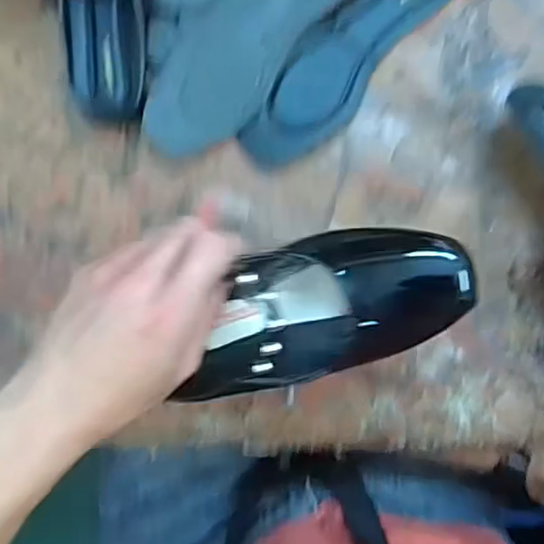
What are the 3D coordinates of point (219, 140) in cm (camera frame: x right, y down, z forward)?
(-3.9, -10.1, 45.9)

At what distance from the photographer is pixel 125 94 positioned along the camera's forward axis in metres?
0.457

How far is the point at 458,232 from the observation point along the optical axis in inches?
17.70

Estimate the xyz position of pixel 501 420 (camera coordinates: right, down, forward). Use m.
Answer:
(0.166, 0.105, 0.440)

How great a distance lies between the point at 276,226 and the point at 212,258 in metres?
0.144

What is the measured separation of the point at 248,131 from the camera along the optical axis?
45.8 cm

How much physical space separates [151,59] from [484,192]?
10.48 inches

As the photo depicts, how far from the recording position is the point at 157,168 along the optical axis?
0.464 meters

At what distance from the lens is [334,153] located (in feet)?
1.507

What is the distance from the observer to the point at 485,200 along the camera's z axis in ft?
1.459

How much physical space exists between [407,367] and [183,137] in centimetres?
23.9

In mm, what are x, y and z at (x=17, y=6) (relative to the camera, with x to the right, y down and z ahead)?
(-198, -208, 471)

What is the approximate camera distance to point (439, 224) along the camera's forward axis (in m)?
0.452

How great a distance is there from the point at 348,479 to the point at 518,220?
0.853ft

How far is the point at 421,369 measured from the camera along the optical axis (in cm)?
44.9

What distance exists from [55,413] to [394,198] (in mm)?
278

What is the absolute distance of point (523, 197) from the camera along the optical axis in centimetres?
43.7
